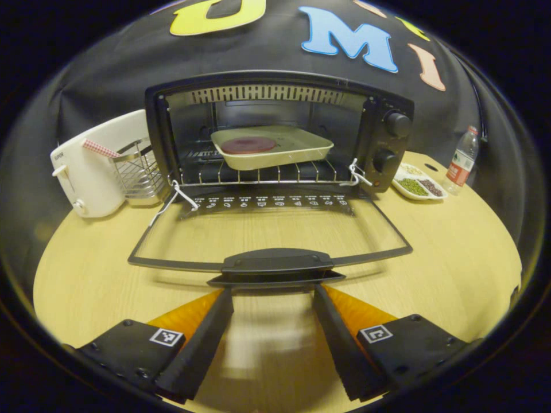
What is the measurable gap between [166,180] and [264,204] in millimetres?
145

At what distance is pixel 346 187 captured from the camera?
0.26m

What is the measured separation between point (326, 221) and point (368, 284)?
0.360ft

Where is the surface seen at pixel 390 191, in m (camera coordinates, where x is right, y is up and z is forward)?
(0.221, 0.033, 0.303)

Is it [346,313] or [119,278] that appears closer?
[346,313]

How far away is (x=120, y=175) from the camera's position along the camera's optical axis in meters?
0.21

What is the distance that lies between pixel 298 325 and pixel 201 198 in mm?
218

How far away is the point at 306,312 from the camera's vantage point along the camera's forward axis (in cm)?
13.7

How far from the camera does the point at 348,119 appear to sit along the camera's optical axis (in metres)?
0.23

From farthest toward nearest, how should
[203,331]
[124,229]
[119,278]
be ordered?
1. [124,229]
2. [119,278]
3. [203,331]

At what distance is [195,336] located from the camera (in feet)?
0.22

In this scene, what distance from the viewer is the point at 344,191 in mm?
264

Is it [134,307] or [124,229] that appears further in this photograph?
[124,229]

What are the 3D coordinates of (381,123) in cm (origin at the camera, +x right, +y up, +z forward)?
(13.7, 12.1, 18.4)

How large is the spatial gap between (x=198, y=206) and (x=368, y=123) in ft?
0.87

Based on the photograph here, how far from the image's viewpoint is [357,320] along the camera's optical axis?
8.1 centimetres

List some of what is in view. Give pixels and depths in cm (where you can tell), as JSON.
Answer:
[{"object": "food tray", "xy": [272, 148]}, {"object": "door", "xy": [267, 235], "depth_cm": 21.6}]

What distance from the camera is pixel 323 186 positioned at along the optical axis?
0.834 feet
